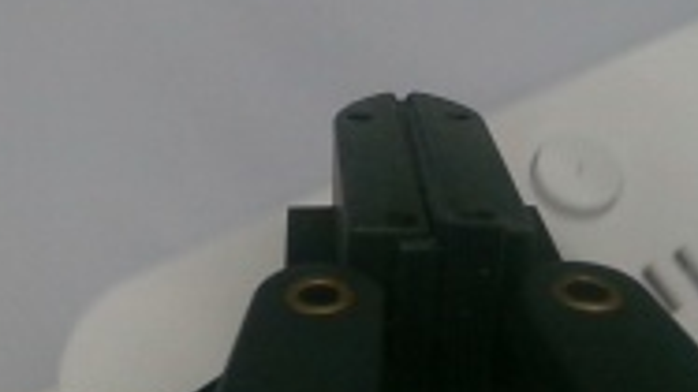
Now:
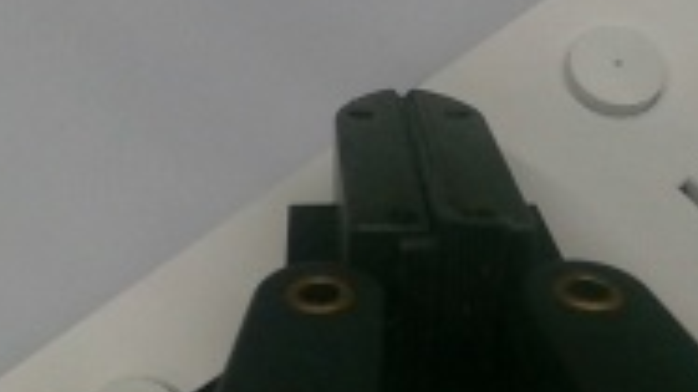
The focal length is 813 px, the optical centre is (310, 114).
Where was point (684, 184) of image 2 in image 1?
out of view
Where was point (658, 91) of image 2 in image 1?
out of view
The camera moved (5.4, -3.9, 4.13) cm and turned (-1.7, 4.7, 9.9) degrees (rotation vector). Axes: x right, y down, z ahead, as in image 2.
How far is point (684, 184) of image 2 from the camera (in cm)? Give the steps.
In image 1: out of view, so can't triangulate
Estimated depth ≈ 11.1 cm
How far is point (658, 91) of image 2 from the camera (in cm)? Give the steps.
In image 1: out of view, so can't triangulate
Estimated depth ≈ 11.6 cm
